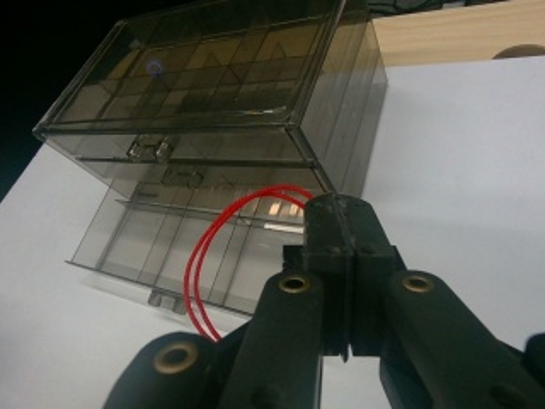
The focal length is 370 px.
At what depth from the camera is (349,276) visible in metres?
0.08

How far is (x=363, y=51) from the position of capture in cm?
24.1

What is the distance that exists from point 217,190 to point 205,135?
0.12 m

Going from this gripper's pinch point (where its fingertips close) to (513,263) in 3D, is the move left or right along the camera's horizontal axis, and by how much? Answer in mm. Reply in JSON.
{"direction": "right", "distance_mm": 116}

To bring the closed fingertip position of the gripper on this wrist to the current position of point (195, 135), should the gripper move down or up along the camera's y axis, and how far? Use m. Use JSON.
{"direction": "up", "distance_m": 0.048}

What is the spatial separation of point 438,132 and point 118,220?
0.953 feet

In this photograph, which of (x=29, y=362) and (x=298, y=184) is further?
(x=29, y=362)

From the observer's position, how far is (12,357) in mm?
338

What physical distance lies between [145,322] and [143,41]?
23.8cm

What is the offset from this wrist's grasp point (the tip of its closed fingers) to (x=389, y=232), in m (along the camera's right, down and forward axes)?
(0.058, 0.010, 0.125)

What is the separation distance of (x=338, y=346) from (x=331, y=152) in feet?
0.47

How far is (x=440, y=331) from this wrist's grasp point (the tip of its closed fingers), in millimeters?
57

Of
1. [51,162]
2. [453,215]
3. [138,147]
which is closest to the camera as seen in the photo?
[453,215]

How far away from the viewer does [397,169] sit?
257mm

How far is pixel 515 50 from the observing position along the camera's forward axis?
27.4 centimetres

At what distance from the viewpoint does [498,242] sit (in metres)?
0.20

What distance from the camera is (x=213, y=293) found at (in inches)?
10.80

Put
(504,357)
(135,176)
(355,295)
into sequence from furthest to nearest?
(135,176)
(355,295)
(504,357)

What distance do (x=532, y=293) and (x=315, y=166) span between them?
134 mm

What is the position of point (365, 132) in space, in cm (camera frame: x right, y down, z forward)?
(6.5, -5.1, 25.5)

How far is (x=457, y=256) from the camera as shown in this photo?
0.690ft

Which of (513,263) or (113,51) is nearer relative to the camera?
(513,263)

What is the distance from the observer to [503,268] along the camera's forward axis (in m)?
0.20

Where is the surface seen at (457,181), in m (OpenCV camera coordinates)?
(0.121, -0.015, 0.232)

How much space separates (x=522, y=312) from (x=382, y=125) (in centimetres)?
16.0

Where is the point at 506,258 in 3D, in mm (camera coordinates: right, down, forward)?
(132, 30, 198)

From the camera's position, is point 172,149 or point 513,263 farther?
point 172,149
